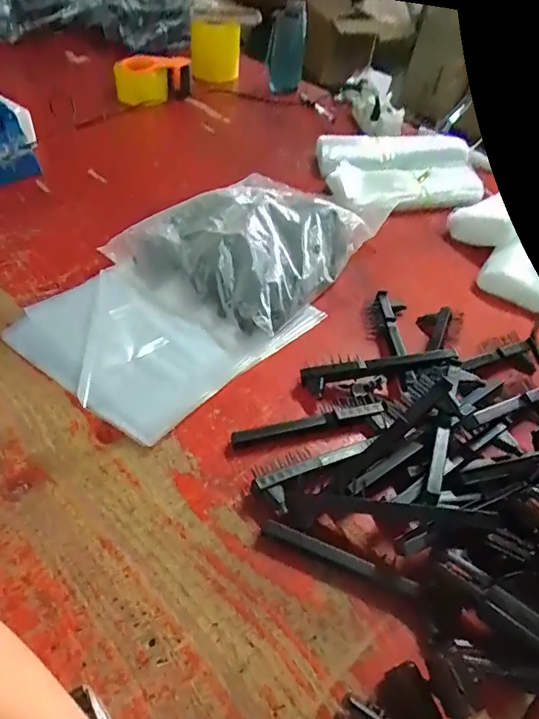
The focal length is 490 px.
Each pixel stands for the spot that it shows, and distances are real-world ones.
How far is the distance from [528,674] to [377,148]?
0.903 metres

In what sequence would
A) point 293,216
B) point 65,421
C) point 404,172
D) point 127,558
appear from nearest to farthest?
1. point 127,558
2. point 65,421
3. point 293,216
4. point 404,172

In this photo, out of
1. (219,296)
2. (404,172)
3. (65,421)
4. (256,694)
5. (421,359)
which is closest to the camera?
(256,694)

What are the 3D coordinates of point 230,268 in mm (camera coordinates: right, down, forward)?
(-52, -120, 660)

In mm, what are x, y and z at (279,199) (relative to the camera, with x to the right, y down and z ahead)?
(17, -279, 884)

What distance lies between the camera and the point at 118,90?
49.04 inches

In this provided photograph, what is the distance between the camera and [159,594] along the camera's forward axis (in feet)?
1.338

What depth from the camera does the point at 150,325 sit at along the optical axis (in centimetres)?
63.4

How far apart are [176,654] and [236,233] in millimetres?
525

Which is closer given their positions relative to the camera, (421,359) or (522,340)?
(421,359)

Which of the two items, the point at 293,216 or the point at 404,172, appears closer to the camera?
the point at 293,216

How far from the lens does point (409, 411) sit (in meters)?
0.511

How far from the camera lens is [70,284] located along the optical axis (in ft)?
2.290

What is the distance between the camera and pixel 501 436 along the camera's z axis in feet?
1.726

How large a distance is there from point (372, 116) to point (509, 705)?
1117 millimetres

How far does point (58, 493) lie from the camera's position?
464 millimetres

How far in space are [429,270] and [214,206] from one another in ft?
1.161

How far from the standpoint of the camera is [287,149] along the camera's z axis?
1.242 meters

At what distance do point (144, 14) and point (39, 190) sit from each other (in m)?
0.953

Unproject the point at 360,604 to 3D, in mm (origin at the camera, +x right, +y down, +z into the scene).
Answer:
(81, 217, 424)

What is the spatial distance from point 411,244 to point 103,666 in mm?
732

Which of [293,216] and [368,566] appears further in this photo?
[293,216]

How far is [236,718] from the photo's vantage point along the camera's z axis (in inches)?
13.88
